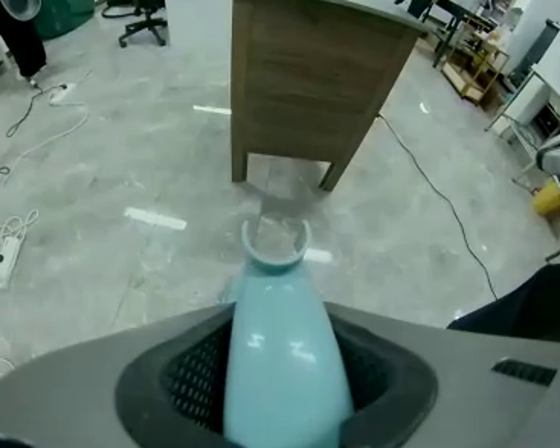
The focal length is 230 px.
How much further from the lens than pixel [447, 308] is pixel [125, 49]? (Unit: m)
0.513

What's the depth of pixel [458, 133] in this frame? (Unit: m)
1.568

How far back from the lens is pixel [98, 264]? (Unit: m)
0.726

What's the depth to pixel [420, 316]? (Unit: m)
0.860

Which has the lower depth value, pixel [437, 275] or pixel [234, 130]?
pixel [234, 130]

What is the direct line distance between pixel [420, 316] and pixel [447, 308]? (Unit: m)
0.167

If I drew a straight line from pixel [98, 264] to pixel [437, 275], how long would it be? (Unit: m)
1.409

